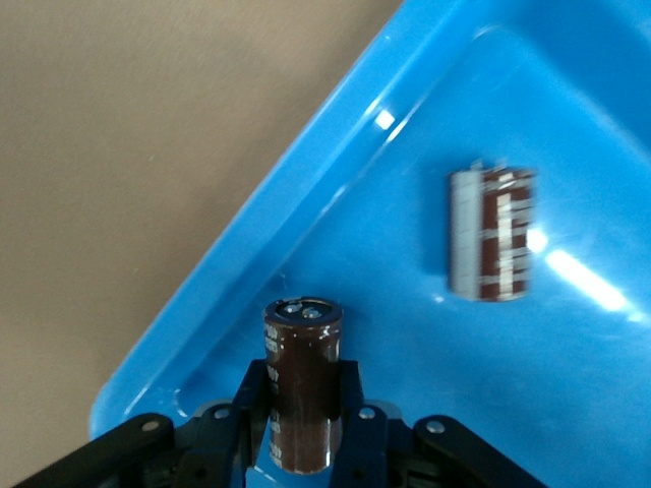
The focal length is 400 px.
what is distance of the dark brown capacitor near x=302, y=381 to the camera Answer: 0.139 meters
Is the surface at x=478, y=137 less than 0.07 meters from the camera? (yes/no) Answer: no
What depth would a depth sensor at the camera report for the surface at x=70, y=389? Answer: 0.189 meters
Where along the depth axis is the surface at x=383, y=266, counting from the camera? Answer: 0.166 meters
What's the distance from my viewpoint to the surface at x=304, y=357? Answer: 0.136 meters
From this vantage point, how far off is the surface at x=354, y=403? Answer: 0.127 meters
